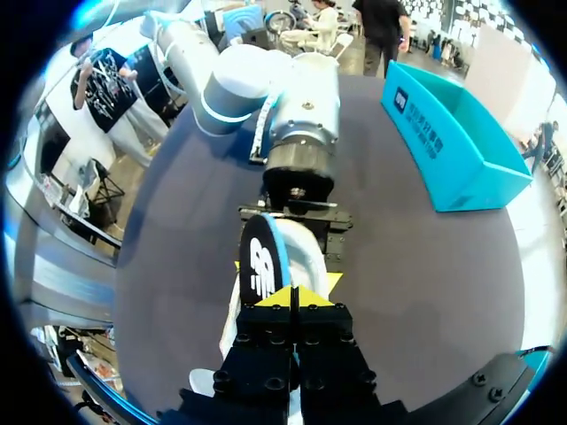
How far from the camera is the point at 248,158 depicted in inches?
13.41

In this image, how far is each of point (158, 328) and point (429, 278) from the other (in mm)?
442

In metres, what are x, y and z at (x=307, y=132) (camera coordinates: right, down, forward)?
(0.014, -0.104, 0.211)

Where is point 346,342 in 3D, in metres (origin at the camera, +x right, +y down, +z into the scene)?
(0.021, 0.053, 0.064)

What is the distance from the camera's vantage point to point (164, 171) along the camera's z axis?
35.2 centimetres

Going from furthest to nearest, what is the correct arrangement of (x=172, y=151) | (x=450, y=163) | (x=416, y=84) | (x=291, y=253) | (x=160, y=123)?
1. (x=160, y=123)
2. (x=172, y=151)
3. (x=416, y=84)
4. (x=450, y=163)
5. (x=291, y=253)

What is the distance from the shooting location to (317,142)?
0.713 ft

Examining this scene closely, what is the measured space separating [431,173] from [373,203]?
13.7 cm

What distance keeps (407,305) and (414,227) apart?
123 mm

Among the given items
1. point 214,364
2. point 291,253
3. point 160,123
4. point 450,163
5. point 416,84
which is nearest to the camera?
point 291,253

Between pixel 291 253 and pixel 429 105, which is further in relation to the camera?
pixel 429 105

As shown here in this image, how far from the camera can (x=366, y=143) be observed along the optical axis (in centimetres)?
34.5

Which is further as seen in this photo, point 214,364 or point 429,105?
point 429,105

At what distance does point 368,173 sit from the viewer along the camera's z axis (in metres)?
0.310

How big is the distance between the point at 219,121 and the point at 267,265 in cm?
24.9

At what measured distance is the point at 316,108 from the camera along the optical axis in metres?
0.206

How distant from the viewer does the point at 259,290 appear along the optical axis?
142mm

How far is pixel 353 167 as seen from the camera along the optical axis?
318mm

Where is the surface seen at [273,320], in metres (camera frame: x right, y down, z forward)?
(-0.010, 0.047, 0.076)

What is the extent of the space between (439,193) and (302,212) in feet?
0.824

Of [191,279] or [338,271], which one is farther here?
[191,279]

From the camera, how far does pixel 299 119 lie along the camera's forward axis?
0.202m

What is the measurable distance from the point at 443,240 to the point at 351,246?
17.4 centimetres
